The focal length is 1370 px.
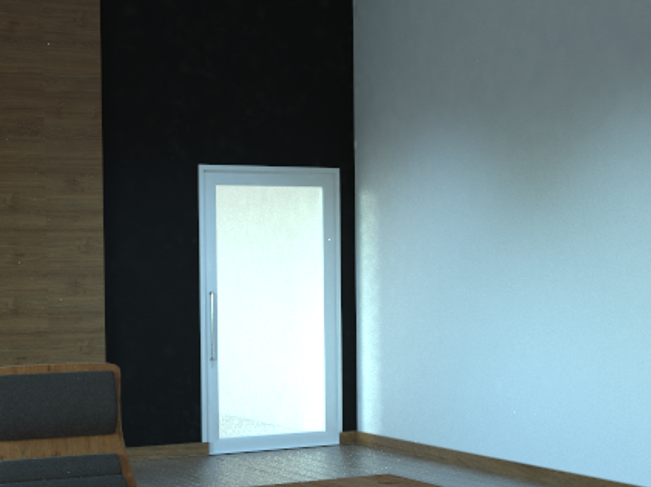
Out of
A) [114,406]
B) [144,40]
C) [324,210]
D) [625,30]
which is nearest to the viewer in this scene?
[114,406]

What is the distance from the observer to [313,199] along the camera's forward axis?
10627mm

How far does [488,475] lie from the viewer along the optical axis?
9.03 m

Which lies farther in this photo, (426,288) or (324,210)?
(324,210)

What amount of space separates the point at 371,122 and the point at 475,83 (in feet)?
4.48

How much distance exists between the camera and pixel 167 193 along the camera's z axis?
394 inches

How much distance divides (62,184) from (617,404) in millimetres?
4053

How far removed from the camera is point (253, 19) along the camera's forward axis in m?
10.4

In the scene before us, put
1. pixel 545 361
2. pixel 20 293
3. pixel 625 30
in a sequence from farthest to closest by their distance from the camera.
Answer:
pixel 20 293
pixel 545 361
pixel 625 30

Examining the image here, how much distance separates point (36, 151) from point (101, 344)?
1.42 meters

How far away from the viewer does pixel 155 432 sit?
390 inches

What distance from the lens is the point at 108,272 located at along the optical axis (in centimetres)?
976

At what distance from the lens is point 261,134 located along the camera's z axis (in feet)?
34.1

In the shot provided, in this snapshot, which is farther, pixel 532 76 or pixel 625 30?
pixel 532 76

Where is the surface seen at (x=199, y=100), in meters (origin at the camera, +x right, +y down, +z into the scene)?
(-0.93, -1.05, 10.14)

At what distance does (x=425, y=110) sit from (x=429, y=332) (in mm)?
1599

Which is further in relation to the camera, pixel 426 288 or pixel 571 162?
pixel 426 288

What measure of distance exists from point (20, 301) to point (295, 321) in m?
2.23

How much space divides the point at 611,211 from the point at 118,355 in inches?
145

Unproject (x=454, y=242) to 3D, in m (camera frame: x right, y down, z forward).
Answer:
(0.90, 0.00, 9.61)

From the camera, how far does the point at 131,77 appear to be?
9.88m

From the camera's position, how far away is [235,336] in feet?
33.7

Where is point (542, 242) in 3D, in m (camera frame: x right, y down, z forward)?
(1.37, 0.00, 8.76)
